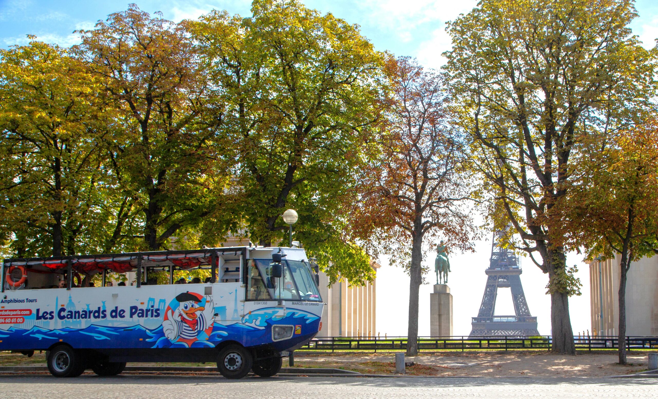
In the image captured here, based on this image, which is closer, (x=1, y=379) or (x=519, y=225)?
(x=1, y=379)

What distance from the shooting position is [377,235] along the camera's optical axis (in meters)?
26.6

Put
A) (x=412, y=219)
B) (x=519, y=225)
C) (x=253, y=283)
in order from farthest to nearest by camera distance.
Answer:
(x=519, y=225) > (x=412, y=219) > (x=253, y=283)

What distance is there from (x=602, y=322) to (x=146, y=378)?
7271cm

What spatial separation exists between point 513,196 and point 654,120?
9107 millimetres

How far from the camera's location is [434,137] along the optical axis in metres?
25.4

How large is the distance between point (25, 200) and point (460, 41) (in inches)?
804

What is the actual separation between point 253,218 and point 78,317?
11.0 m

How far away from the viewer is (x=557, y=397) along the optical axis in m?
12.3

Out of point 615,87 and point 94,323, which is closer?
point 94,323

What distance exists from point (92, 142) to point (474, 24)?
18.2 metres

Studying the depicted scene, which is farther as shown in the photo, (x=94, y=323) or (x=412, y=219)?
(x=412, y=219)

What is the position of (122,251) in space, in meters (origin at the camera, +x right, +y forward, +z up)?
(-9.74, 30.61, -2.47)

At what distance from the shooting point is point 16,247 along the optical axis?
29469mm

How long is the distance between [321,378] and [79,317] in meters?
7.31

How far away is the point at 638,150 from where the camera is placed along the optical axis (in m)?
22.4

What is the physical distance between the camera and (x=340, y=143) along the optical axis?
29.2 metres

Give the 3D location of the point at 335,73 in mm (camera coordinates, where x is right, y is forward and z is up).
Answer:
(279, 29984, 5822)

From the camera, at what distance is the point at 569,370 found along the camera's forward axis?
20.6 meters

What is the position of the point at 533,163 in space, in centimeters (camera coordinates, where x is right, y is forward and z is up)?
(890, 2825, 158)

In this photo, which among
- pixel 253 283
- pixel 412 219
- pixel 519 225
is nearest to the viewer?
pixel 253 283

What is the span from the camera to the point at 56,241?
2694 cm

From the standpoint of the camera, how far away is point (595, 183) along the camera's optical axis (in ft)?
76.1
